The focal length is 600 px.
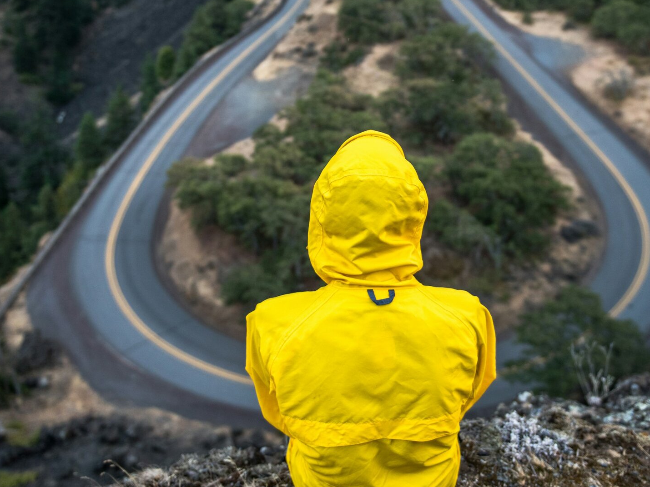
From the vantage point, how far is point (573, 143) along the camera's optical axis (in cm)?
2351

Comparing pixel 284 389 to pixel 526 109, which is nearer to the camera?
pixel 284 389

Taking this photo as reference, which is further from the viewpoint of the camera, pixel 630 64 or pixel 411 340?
pixel 630 64

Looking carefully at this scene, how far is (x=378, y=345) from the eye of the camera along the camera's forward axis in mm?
2719

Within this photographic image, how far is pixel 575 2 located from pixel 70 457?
30698 mm

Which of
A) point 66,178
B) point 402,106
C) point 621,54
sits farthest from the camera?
point 66,178

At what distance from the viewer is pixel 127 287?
19.4 metres

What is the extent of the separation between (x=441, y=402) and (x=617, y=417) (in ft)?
12.3

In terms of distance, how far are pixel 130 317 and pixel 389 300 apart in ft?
55.7

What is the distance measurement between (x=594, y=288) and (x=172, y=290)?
13.3 meters

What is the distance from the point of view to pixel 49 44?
53.4 metres

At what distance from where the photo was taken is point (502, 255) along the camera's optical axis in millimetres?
18953

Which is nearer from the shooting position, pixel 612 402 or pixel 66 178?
pixel 612 402

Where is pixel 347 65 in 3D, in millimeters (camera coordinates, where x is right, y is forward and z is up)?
(1074, 28032, 8462)

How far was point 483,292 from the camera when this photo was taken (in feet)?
58.7

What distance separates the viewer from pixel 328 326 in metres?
2.75

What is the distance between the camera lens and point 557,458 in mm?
4657

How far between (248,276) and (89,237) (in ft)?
23.7

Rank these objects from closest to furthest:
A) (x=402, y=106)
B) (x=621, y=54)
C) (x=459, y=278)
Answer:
(x=459, y=278) → (x=402, y=106) → (x=621, y=54)

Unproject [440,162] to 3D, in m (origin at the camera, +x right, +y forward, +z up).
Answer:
(4.06, 20.50, 2.83)

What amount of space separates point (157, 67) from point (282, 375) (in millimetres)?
35339

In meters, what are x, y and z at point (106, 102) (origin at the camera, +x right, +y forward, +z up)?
(-17.61, 49.42, 11.47)

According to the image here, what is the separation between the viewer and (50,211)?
31.4 m
